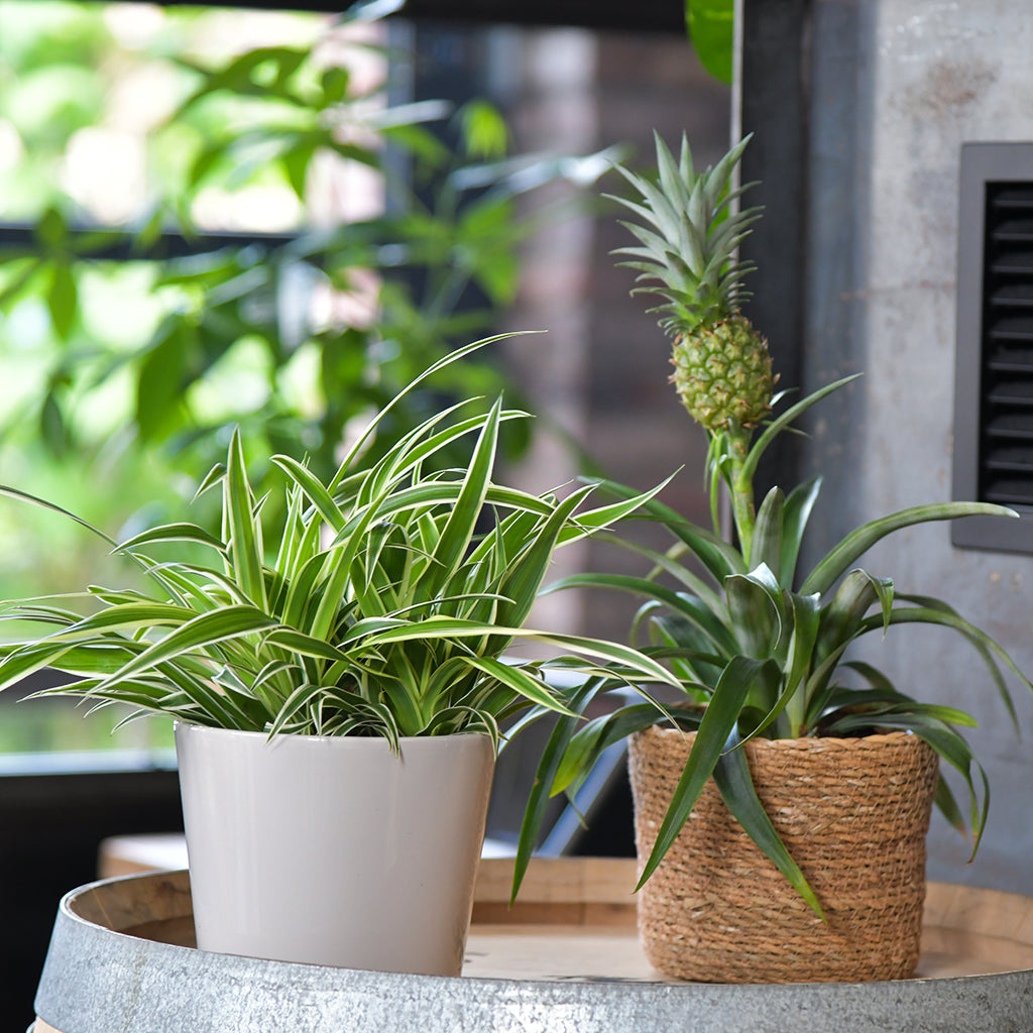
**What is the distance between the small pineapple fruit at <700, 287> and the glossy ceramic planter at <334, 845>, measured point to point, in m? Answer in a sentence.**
Going straight from the small pineapple fruit at <700, 287> to the glossy ceramic planter at <334, 845> covers 0.313 m.

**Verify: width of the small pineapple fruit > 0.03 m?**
Yes.

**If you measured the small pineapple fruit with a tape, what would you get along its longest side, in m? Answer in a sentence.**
At its longest, the small pineapple fruit measures roughly 0.142 m.

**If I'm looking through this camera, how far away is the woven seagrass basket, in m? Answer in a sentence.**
The range from the camera to the woven seagrass basket is 1.089 m.

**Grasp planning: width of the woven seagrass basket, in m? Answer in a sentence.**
The width across the woven seagrass basket works out to 0.137 m.

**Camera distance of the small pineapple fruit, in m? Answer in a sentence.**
The small pineapple fruit has a depth from the camera of 1.103 m.

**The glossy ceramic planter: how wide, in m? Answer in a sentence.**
Side to side, the width of the glossy ceramic planter is about 0.129 m.

